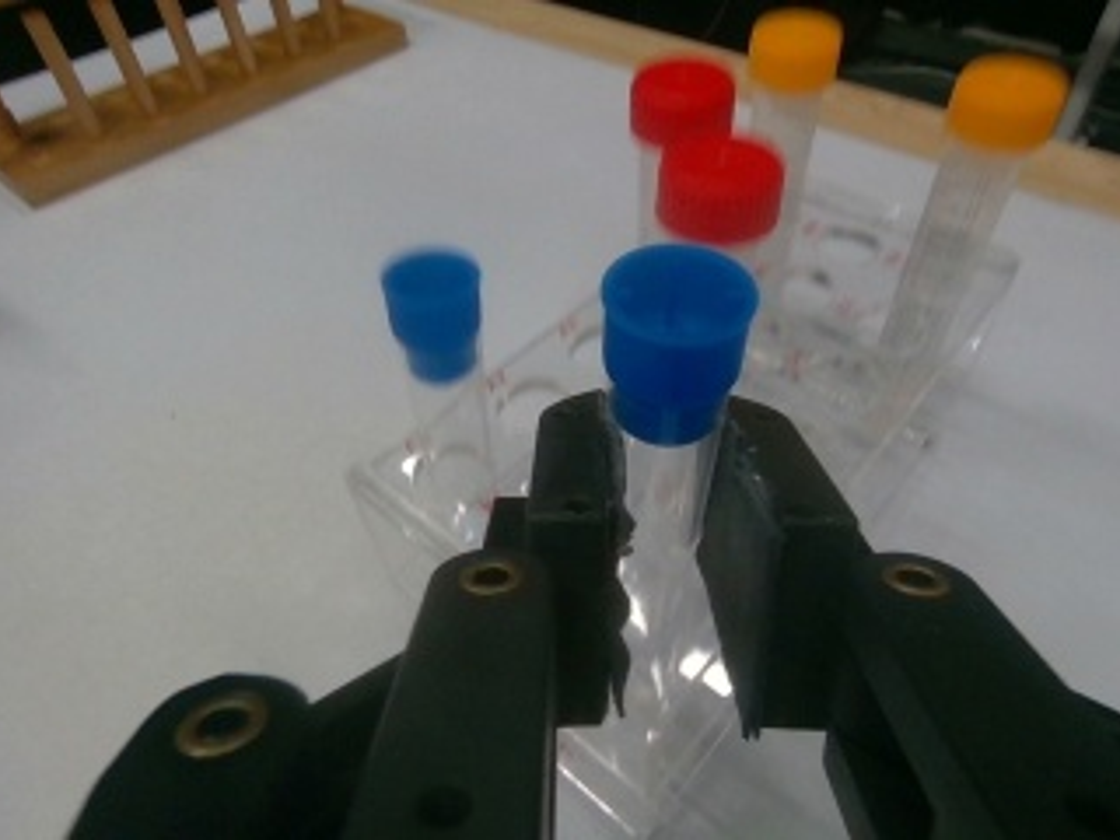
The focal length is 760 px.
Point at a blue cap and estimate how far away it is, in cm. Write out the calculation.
Pixel: (680, 295)
Opposite edges: (680, 246), (680, 442)
Span in the image = 442 - 246 = 196 px
Physical span ≈ 1.9 cm
Distance from the camera = focal length · physical span / span in the image = 760 · 1.9 / 196 = 7.4 cm
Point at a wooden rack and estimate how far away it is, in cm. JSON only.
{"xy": [50, 152], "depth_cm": 37.9}
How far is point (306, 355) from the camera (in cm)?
28.9
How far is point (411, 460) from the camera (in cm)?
15.8
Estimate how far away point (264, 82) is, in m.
0.42
